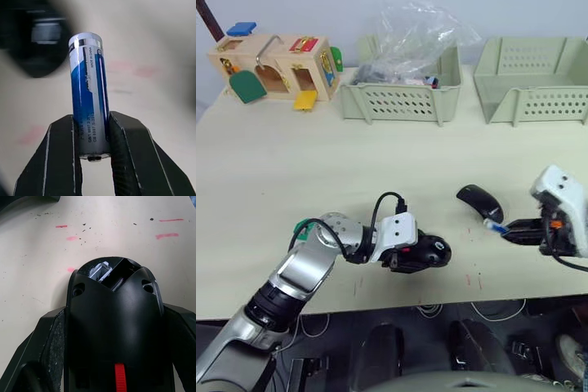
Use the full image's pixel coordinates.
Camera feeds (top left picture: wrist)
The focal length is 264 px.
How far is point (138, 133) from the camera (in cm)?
7.5
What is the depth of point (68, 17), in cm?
22.4
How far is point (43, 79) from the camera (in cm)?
21.7
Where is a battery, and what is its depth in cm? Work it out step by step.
Pixel: (87, 94)
Edges: (72, 95), (107, 93)
Span in the image = sqrt((107 - 72)^2 + (95 - 93)^2) = 35 px
Physical span: about 1.3 cm
Depth = focal length * physical span / span in the image = 264 * 1.3 / 35 = 9.8 cm
